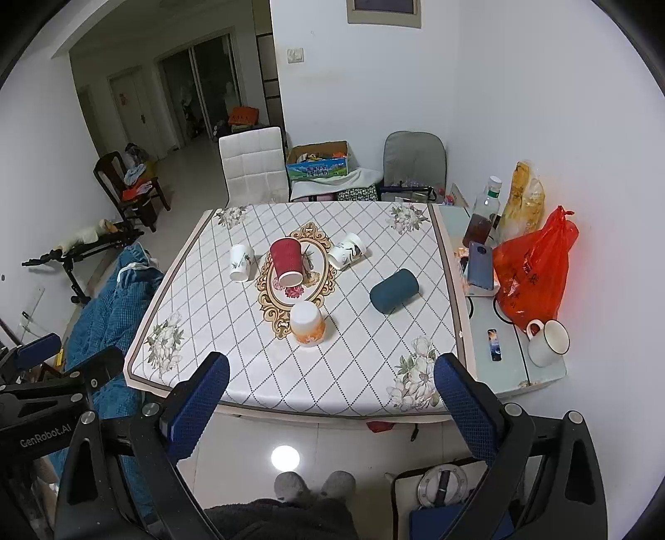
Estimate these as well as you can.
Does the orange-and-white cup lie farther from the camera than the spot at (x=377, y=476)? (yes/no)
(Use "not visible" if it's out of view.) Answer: No.
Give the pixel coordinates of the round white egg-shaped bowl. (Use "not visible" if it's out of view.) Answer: not visible
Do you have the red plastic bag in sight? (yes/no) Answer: Yes.
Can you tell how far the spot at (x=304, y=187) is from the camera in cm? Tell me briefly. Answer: 134.1 cm, roughly.
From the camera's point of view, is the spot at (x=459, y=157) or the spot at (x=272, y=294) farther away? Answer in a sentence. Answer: The spot at (x=459, y=157) is the farther one.
